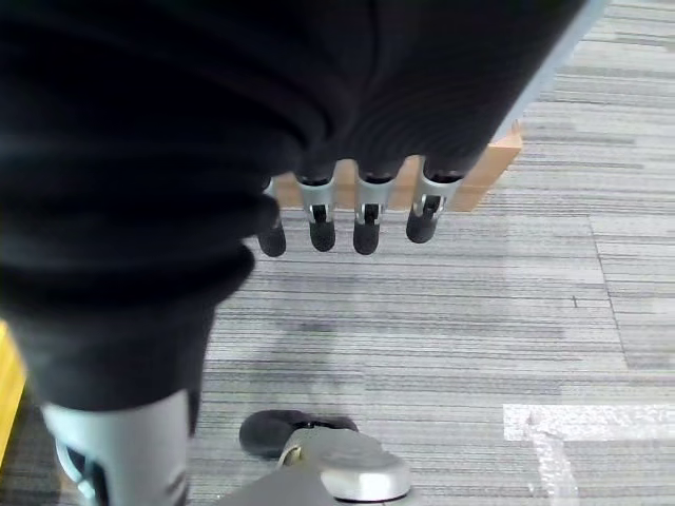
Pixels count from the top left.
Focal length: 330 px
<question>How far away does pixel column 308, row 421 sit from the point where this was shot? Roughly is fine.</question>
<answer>53 centimetres</answer>
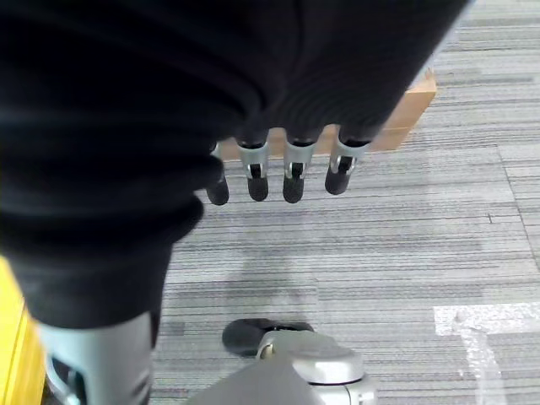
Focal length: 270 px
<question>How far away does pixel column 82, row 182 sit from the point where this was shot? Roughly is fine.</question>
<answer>5 centimetres</answer>
